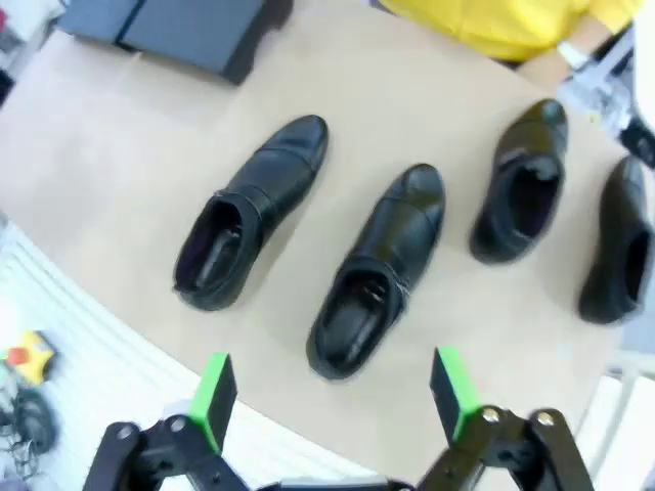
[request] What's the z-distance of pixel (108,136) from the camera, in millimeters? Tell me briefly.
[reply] Pixel (108,136) has a depth from the camera of 491 mm.
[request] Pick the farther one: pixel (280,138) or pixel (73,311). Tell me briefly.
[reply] Out of pixel (280,138) and pixel (73,311), the one further from the camera is pixel (73,311).
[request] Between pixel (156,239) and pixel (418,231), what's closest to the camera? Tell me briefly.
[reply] Comparing pixel (156,239) with pixel (418,231), the nearer to the camera is pixel (418,231).
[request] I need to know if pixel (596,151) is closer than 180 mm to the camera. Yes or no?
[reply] No.
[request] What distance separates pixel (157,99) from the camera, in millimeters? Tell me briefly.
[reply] Pixel (157,99) has a depth from the camera of 495 mm.
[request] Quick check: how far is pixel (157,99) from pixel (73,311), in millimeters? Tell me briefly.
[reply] Between pixel (157,99) and pixel (73,311), the distance is 430 mm.
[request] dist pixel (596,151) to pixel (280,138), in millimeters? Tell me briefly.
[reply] The vector from pixel (596,151) to pixel (280,138) has a length of 471 mm.
